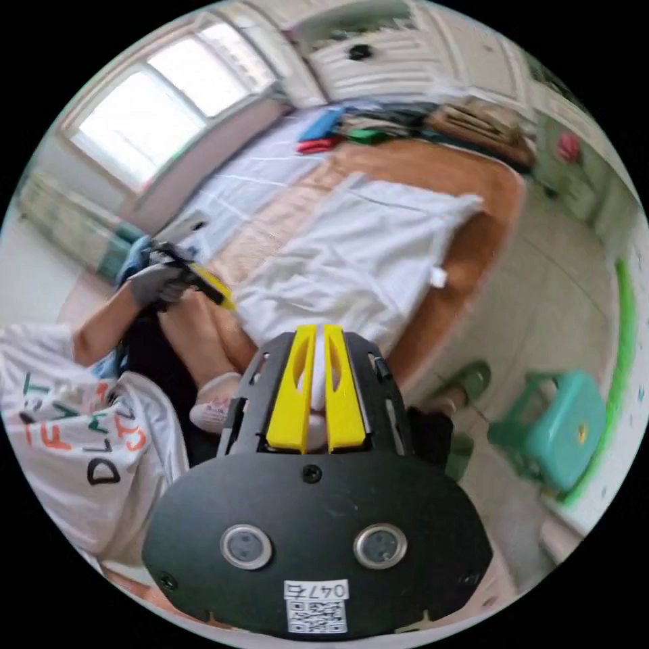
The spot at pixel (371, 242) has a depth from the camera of 321 millimetres.
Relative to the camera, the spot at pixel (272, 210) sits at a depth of 517 millimetres.
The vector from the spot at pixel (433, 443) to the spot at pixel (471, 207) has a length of 483 millimetres.
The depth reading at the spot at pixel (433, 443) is 328 millimetres.
